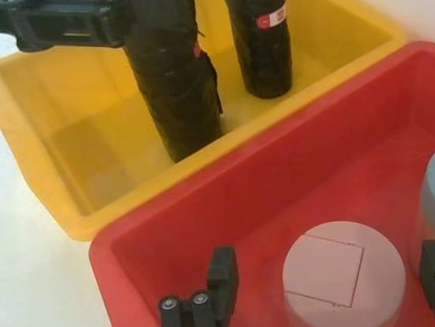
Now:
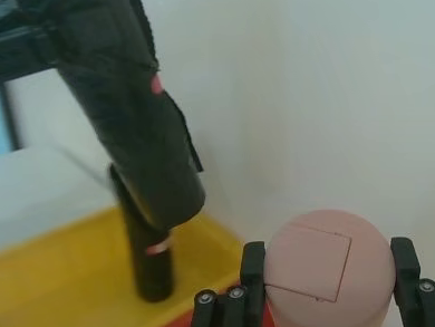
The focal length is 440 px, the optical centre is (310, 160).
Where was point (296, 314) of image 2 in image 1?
moved
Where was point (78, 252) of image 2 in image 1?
hidden
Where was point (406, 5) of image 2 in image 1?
out of view
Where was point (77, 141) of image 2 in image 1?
out of view
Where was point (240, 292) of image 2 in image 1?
on the gripper
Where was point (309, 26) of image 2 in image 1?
out of view
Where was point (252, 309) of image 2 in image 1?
on the gripper
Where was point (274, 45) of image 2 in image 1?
out of view
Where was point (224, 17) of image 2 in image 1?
out of view
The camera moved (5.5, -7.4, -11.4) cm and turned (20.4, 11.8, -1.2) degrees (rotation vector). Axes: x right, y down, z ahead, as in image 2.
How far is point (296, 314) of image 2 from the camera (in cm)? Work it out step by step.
Same point in image 1: it moved, so can't triangulate
Depth by eye ≈ 15.7 cm
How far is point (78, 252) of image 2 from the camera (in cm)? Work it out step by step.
Same point in image 1: hidden, so can't triangulate
Depth by eye ≈ 45.4 cm
